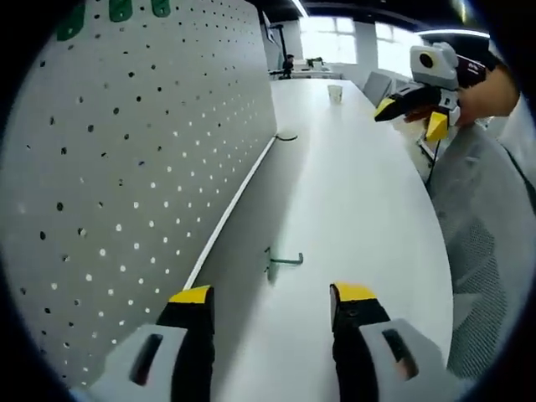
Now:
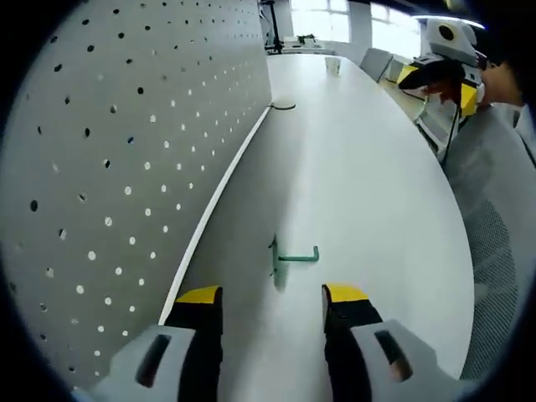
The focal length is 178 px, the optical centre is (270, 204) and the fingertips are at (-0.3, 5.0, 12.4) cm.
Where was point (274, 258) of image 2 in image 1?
[268, 261]
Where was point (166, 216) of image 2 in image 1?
[166, 229]
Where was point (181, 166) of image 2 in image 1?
[181, 188]
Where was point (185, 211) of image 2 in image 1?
[184, 226]
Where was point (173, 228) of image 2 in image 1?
[172, 239]
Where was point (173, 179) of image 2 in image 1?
[174, 198]
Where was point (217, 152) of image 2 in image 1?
[215, 179]
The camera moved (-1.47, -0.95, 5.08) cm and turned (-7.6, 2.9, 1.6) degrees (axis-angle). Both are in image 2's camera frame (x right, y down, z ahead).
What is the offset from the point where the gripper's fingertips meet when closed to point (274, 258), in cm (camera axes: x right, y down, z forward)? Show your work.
In image 1: (268, 261)
Lens distortion: small
Without the rotation = (268, 261) rotated by (7.6, -2.9, -1.6) degrees = (260, 236)
Shift in y = 236 - 258 = -22 px
Pixels from centre = 236 - 204 = 32 px
Depth = (focal length × move down - pixels from centre × move ahead) / shift = (178 × (-0.95) - 32 × 5.08) / (-22) = (-169.1 - 162.56) / (-22) = -331.66 / (-22) = 15.1 cm
Right of the camera ≈ 0.4 cm
Down from the camera ≈ 4.8 cm
From the fingertips = (right, down, depth) - fingertips = (0.4, 4.8, 15.1) - (-0.3, 5.0, 12.4) = (0.7, -0.2, 2.7) cm
If I closed now, would that point be between the fingertips? no
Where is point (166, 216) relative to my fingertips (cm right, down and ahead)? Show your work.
In image 1: (166, 229)
Lens distortion: too large to triangulate
Depth ≈ 13.3 cm
Right of the camera ≈ -8.9 cm
Down from the camera ≈ 1.1 cm
From the fingertips = (right, down, depth) - fingertips = (-8.9, 1.1, 13.3) - (-0.3, 5.0, 12.4) = (-8.6, -3.9, 0.9) cm
If I closed now, would that point be between the fingertips? no
